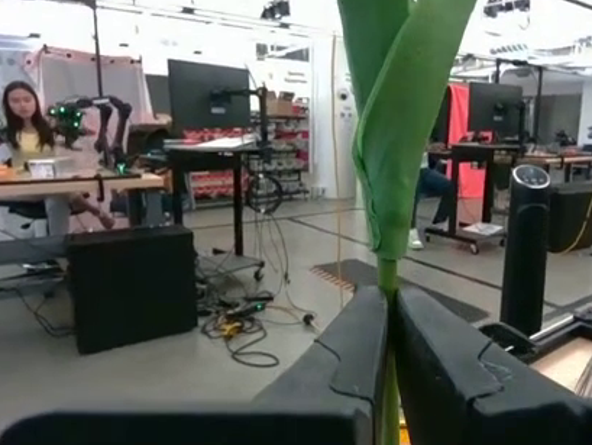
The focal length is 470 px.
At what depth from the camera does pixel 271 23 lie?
220.42 inches

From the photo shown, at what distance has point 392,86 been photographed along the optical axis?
92 millimetres

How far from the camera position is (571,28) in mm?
4762

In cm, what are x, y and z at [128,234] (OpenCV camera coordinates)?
(-85.9, 5.9, 253.1)

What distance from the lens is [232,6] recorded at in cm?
541.8

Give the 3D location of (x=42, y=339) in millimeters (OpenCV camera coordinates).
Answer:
(-1325, 618, 2618)

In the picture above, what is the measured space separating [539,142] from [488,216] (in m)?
1.431

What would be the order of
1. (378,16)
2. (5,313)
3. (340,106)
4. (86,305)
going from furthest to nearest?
1. (340,106)
2. (5,313)
3. (86,305)
4. (378,16)

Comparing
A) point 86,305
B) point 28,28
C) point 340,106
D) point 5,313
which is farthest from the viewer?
point 340,106

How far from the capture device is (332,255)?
399.1 cm

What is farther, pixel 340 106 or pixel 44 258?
pixel 340 106

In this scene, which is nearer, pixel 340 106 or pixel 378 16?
pixel 378 16

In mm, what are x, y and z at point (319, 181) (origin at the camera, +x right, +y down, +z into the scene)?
(311, -520, 6013)

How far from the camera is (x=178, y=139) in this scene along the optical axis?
3093 mm

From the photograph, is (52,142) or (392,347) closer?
(392,347)

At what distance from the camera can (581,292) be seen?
297.5 centimetres

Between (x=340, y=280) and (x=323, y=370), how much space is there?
3.223 meters

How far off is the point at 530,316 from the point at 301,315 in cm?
155.1

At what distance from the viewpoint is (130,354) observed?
242.8 centimetres

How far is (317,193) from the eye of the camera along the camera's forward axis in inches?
238.73

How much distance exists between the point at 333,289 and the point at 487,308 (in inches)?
40.68

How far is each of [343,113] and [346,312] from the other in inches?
232.23

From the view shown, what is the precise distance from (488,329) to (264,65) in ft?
18.161
